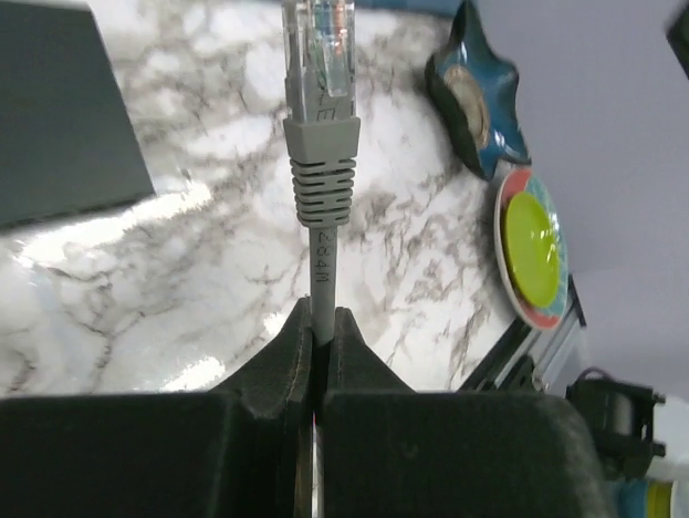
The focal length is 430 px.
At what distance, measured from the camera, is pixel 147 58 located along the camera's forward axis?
0.26m

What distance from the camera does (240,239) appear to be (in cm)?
29.0

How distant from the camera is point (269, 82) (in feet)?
1.07

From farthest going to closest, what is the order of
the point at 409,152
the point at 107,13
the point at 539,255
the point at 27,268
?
the point at 539,255
the point at 409,152
the point at 107,13
the point at 27,268

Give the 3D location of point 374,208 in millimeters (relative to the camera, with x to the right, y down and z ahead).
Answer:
(27, -45, 390)

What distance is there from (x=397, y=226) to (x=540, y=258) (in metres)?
0.28

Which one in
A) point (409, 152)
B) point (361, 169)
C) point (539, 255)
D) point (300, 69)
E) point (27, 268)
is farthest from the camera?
point (539, 255)

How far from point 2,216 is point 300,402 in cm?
18.0

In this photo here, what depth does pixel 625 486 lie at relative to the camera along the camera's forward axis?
0.58 metres

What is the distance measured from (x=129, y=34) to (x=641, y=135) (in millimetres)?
589

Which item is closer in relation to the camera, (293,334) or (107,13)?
(293,334)

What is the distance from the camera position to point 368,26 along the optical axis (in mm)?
426

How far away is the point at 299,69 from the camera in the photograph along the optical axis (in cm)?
7.7

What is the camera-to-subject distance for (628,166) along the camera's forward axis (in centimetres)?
57.1

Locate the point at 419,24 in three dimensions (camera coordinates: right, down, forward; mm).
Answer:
(87, -269, 495)

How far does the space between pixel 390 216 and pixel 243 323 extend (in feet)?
0.60

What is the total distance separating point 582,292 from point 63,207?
69.8cm

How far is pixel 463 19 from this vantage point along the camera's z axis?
19.52 inches

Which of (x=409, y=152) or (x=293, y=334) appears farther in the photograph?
(x=409, y=152)

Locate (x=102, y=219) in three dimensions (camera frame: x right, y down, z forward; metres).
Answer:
(-0.130, -0.021, 0.232)

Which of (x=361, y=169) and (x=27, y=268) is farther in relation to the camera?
(x=361, y=169)

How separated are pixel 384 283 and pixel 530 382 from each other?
0.28 m

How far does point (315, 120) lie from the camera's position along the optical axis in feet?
0.27
